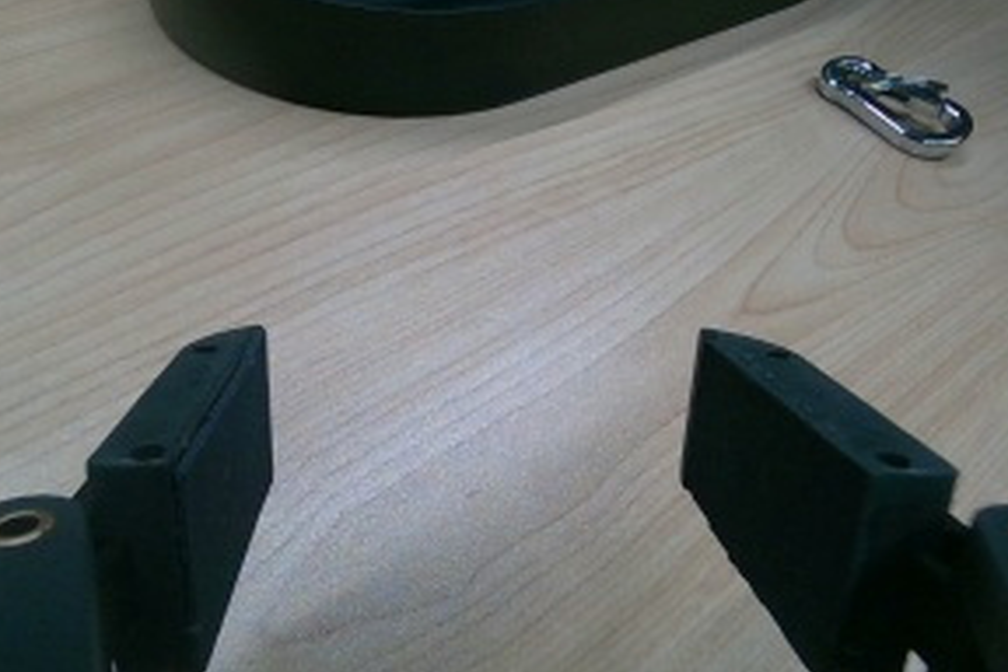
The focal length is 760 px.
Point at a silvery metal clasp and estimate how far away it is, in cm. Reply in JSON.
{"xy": [904, 106], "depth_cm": 23.3}
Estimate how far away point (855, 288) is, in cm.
18.5
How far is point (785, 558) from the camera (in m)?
0.08
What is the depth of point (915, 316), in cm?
18.0
